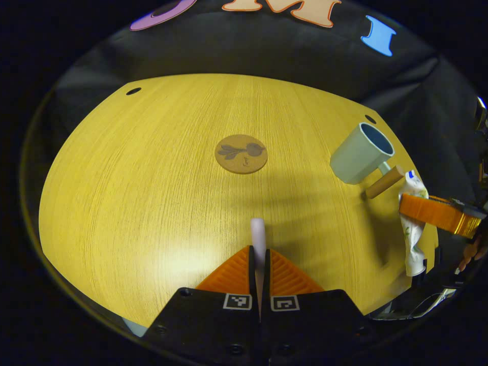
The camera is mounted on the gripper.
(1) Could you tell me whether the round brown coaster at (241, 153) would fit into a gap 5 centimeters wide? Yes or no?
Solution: no
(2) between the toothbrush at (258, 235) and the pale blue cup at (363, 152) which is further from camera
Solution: the pale blue cup
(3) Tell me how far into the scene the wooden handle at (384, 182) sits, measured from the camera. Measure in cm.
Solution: about 18.3 centimeters
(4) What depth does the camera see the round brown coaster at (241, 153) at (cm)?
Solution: about 24.7 centimeters
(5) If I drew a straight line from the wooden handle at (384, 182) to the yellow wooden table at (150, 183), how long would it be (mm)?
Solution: about 331 millimeters
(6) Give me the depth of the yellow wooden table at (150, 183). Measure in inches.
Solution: about 7.6 inches
